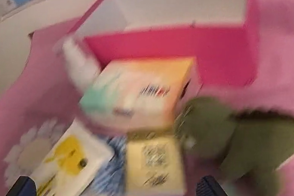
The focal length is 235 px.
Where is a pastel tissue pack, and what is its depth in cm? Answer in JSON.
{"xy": [138, 91], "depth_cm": 25.3}
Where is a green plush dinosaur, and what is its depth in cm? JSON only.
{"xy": [241, 141], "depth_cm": 17.0}
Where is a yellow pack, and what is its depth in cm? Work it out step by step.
Location: (153, 167)
Edge pixels: (125, 171), (182, 166)
Size in the image = sqrt((182 - 125)^2 + (171 - 166)^2) = 57 px
Real size: about 5.3 cm
Depth = focal length * real size / size in the image = 235 * 5.3 / 57 = 21.9 cm
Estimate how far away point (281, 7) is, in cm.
28.6
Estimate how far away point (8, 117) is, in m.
0.47
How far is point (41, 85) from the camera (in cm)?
50.2
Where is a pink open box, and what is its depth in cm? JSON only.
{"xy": [176, 46], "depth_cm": 26.0}
